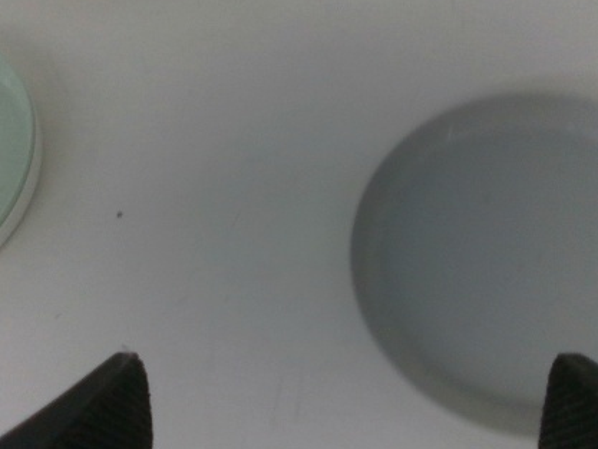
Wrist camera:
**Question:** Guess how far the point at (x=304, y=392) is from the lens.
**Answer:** The point at (x=304, y=392) appears at a camera distance of 33.3 centimeters.

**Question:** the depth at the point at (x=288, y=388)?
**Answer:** The depth at the point at (x=288, y=388) is 33.4 centimeters.

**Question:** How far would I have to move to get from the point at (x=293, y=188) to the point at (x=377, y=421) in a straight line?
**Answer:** As the crow flies, the point at (x=293, y=188) to the point at (x=377, y=421) is 13.8 centimeters.

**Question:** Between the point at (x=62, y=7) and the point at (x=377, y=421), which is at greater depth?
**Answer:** When the point at (x=62, y=7) and the point at (x=377, y=421) are compared by camera distance, the farther is the point at (x=62, y=7).

